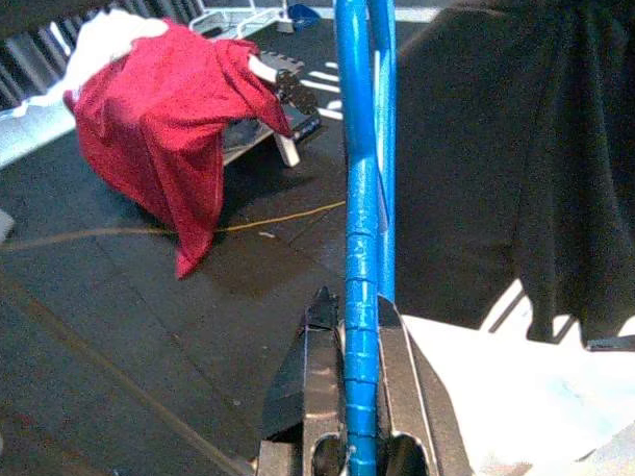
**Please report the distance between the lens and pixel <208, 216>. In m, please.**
about 1.21 m

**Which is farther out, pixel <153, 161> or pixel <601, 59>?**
pixel <153, 161>

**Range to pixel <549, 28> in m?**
about 0.29 m

